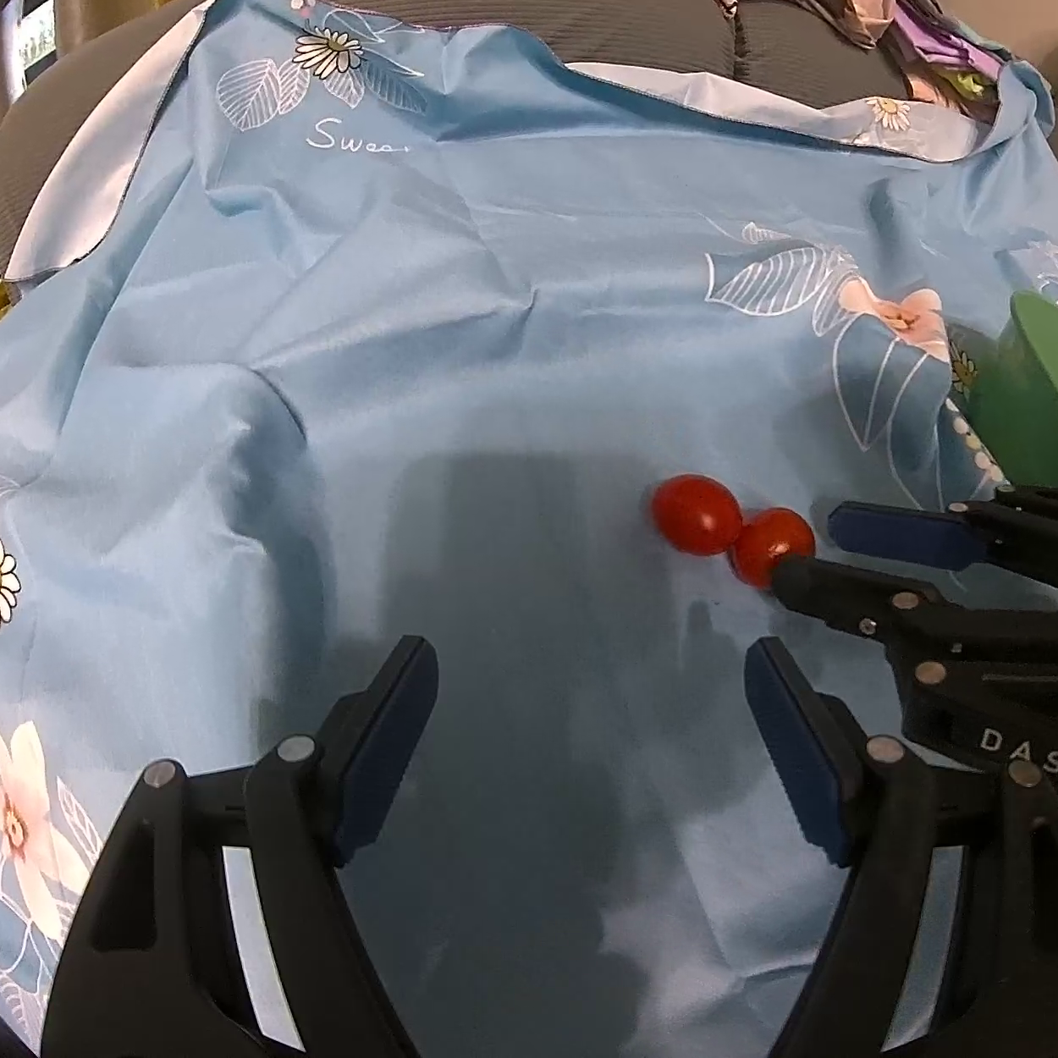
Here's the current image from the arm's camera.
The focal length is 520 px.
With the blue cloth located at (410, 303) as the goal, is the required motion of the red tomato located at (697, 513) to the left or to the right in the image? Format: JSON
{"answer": "left"}

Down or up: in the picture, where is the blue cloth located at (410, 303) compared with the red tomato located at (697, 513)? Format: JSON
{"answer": "up"}

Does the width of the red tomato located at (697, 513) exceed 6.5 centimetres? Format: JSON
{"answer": false}

